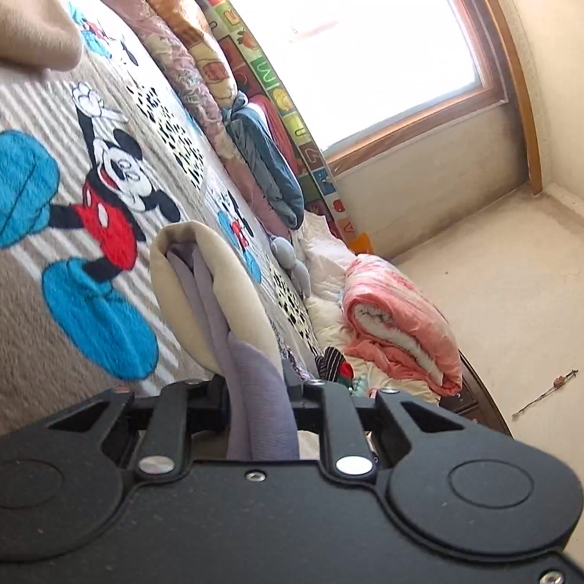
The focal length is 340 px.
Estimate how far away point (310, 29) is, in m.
1.364
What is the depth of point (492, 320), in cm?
140.9
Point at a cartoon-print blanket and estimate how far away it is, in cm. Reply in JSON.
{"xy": [35, 189], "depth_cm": 20.2}
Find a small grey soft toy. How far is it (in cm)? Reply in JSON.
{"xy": [282, 250], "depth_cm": 118.8}
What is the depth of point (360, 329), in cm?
110.0
